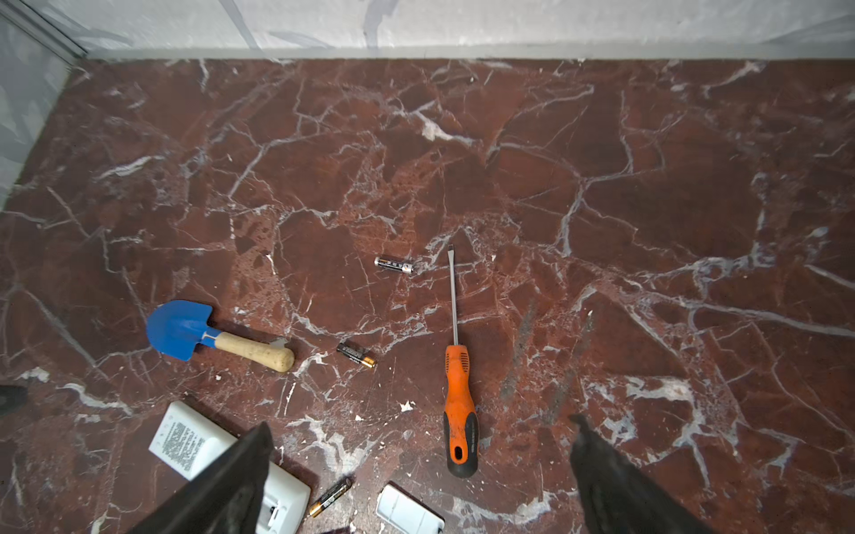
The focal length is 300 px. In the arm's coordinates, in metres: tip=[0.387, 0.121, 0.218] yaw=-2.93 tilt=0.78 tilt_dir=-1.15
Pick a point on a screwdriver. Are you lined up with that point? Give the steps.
Screwdriver: at (458, 406)
Where the gripper would land, going straight down: (456, 392)
Gap right in the image: about 0.002 m
Gap up in the image: about -0.011 m
Image right, in the arm's axes = (cos(yaw), sin(yaw)) = (cos(-2.93), sin(-2.93)) = (-0.978, -0.210)
Image up, in the arm's axes = (-sin(yaw), cos(yaw)) = (0.210, -0.978)
Move = gap right * image right + gap up * image up = 0.002 * (-0.978, -0.210) + (-0.011) * (0.210, -0.978) = (-0.004, 0.010) m
Target = tip + move = (0.387, 0.121) + (-0.004, 0.010) = (0.383, 0.131) m
Length of the move = sqrt((-0.004)^2 + 0.010^2) = 0.011 m
Lined up (within 0.02 m)? 0.011 < 0.02, so yes
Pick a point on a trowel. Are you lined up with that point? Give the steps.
Trowel: at (220, 337)
Where the gripper would land, going straight down: (456, 392)
Gap right in the image: about -0.256 m
Gap up in the image: about 0.051 m
Image right, in the arm's axes = (cos(yaw), sin(yaw)) = (cos(-2.93), sin(-2.93)) = (-0.978, -0.210)
Image up, in the arm's axes = (-sin(yaw), cos(yaw)) = (0.210, -0.978)
Move = gap right * image right + gap up * image up = -0.256 * (-0.978, -0.210) + 0.051 * (0.210, -0.978) = (0.261, 0.004) m
Target = tip + move = (0.387, 0.121) + (0.261, 0.004) = (0.648, 0.125) m
Length of the move = sqrt(0.261^2 + 0.004^2) = 0.261 m
Lined up (within 0.02 m)? 0.261 >= 0.02, so no
